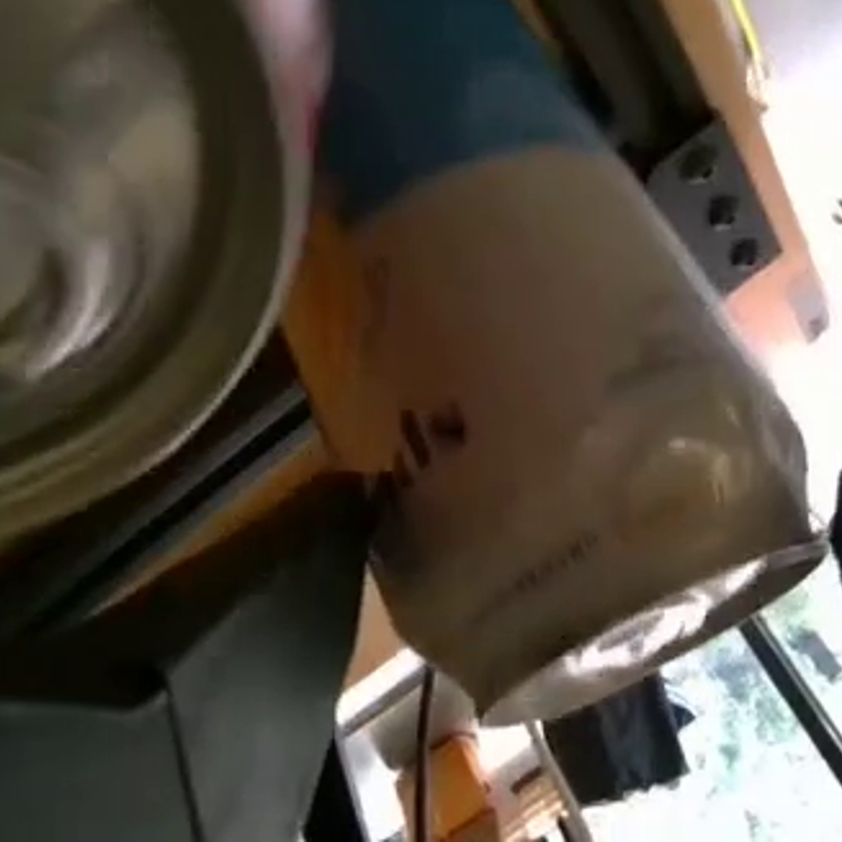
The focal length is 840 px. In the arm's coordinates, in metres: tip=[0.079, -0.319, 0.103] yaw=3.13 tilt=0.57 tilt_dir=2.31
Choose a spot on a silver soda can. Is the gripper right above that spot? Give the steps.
Silver soda can: at (572, 454)
Where the gripper would land: (598, 521)
Offset right in the image ≈ -0.004 m
Offset up in the image ≈ 0.013 m
Image right, in the arm's axes = (cos(yaw), sin(yaw)) = (cos(3.13), sin(3.13)) = (-1.000, 0.012)
Image up, in the arm's axes = (-sin(yaw), cos(yaw)) = (-0.012, -1.000)
Move = offset right * image right + offset up * image up = -0.004 * (-1.000, 0.012) + 0.013 * (-0.012, -1.000) = (0.004, -0.013) m
Target = tip + move = (0.079, -0.319) + (0.004, -0.013) = (0.083, -0.332) m
Distance to move = sqrt(0.004^2 + (-0.013)^2) = 0.014 m
Lined up (within 0.02 m)? 0.014 < 0.02, so yes
